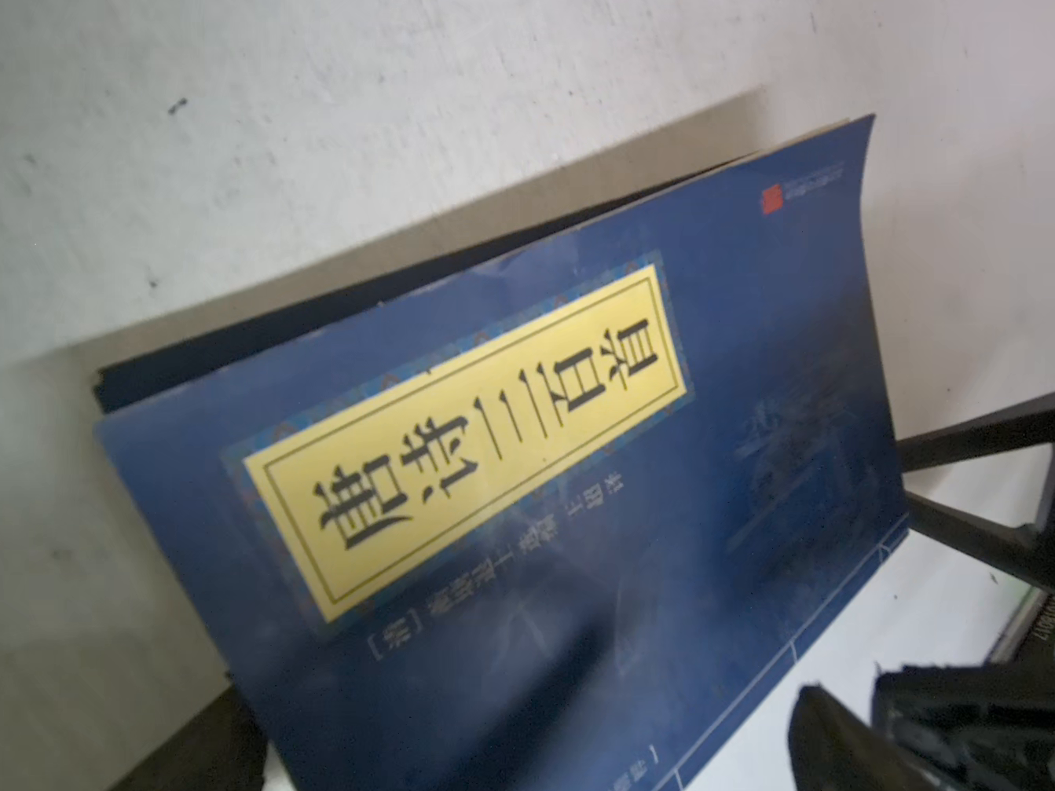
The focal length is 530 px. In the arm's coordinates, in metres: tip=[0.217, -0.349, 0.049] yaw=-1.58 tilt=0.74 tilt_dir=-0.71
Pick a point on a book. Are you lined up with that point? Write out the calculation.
Book: pixel (514, 517)
Spot straight below the gripper: (489, 680)
Error right in the image ≈ 0.003 m
Error up in the image ≈ 0.032 m
Image right, in the arm's axes = (cos(yaw), sin(yaw)) = (cos(-1.58), sin(-1.58)) = (-0.009, -1.000)
Image up, in the arm's axes = (-sin(yaw), cos(yaw)) = (1.000, -0.009)
Move = error right × image right + error up × image up = 0.003 × (-0.009, -1.000) + 0.032 × (1.000, -0.009) = (0.032, -0.003) m
Target = tip + move = (0.217, -0.349) + (0.032, -0.003) = (0.249, -0.352) m
Length of the move = √(0.032² + (-0.003)²) = 0.032 m
Lined up (within 0.02 m)? 0.032 ≥ 0.02, so no
